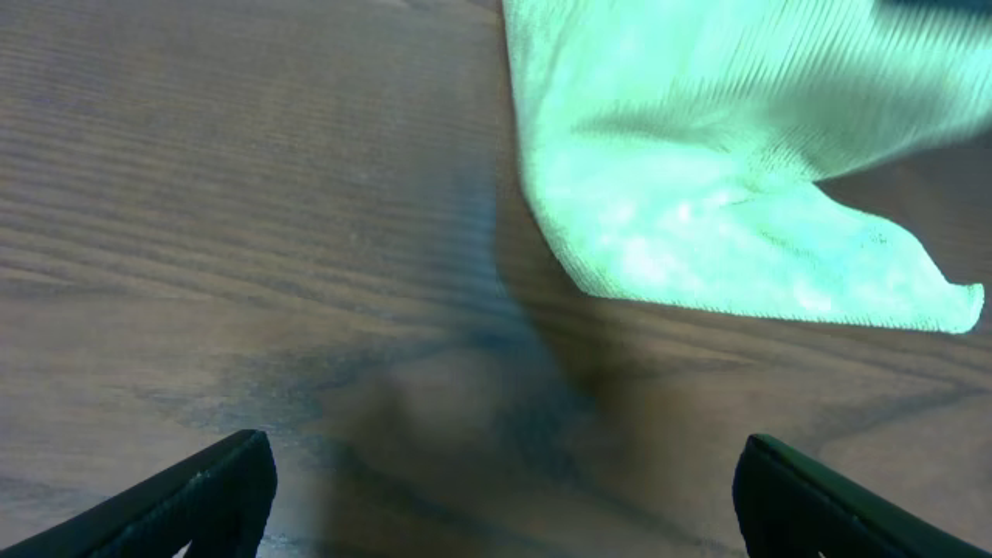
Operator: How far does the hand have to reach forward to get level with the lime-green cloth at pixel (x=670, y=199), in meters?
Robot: 0.150 meters more.
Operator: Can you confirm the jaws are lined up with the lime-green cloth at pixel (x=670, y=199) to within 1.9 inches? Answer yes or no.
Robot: No
